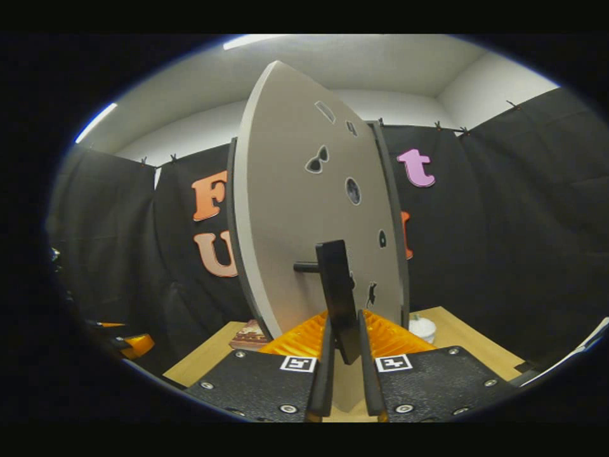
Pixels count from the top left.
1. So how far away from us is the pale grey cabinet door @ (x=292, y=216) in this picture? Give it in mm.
148 millimetres
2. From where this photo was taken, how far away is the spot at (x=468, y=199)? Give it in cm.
84.9 centimetres
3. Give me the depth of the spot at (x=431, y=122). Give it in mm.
1503 millimetres
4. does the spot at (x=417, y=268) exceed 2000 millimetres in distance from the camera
no
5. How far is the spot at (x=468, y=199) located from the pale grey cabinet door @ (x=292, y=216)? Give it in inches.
46.0 inches
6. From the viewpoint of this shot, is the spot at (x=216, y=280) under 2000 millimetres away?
yes
